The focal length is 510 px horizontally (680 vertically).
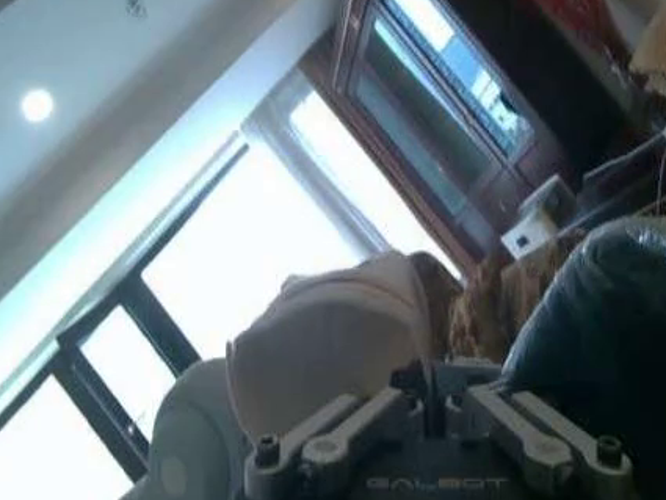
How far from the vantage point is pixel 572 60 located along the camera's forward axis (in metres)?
2.60

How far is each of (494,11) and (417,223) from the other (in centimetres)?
173.0

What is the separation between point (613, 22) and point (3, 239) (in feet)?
10.00

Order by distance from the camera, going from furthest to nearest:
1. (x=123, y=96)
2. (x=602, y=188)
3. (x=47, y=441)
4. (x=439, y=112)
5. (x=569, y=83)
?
(x=47, y=441) → (x=439, y=112) → (x=123, y=96) → (x=569, y=83) → (x=602, y=188)

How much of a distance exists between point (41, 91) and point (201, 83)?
871 millimetres

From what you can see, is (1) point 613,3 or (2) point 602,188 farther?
(1) point 613,3

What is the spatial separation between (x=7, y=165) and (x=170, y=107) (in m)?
0.81

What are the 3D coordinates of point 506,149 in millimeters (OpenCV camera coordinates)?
(1027, -442, 2875)

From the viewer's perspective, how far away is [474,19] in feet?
8.39

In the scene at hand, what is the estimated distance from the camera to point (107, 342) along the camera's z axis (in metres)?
3.93

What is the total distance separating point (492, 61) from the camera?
2529 millimetres

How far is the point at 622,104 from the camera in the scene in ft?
8.36

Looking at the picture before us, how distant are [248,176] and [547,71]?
2577 mm

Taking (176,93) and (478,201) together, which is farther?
(478,201)

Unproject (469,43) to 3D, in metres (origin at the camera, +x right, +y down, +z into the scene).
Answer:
(0.718, -0.814, 2.564)

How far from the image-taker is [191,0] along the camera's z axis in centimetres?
283.4

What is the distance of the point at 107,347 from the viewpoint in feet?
12.88

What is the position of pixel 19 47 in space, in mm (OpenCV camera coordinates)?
(-1221, -600, 2123)

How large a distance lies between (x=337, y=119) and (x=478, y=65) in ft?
6.01

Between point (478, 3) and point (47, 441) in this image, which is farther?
point (47, 441)

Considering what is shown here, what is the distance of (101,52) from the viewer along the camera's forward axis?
252.4 centimetres

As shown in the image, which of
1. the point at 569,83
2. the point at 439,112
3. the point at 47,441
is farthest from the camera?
the point at 47,441

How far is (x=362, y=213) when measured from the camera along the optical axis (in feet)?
13.82
